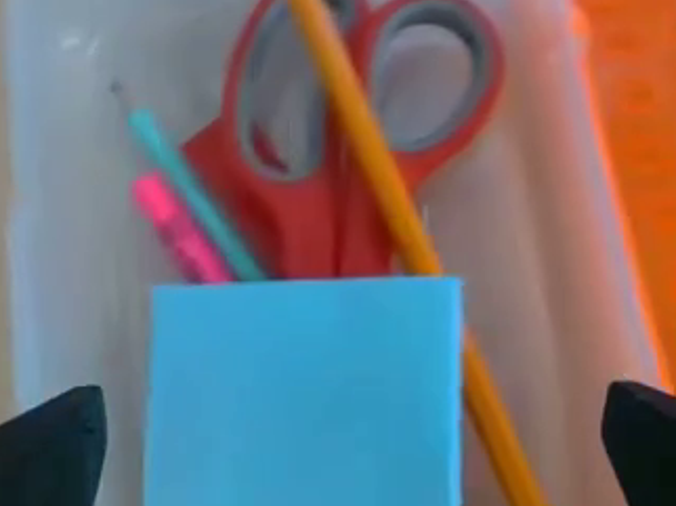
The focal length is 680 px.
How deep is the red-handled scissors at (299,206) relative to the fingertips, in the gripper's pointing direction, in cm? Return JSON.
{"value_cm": 7.4}
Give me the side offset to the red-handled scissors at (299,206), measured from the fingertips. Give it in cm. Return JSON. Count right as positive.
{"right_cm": -1.1}
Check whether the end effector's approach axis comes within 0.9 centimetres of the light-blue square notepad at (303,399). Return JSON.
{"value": false}
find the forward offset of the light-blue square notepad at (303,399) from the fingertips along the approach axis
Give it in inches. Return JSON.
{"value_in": 1.3}
